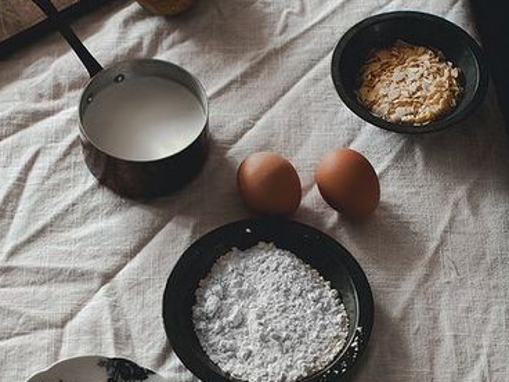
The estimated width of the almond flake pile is 82 millimeters.
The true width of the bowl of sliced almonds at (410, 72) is 126 millimeters.
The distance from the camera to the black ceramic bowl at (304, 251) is 1112 millimeters.
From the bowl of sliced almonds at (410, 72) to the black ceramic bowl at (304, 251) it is 187 millimeters.
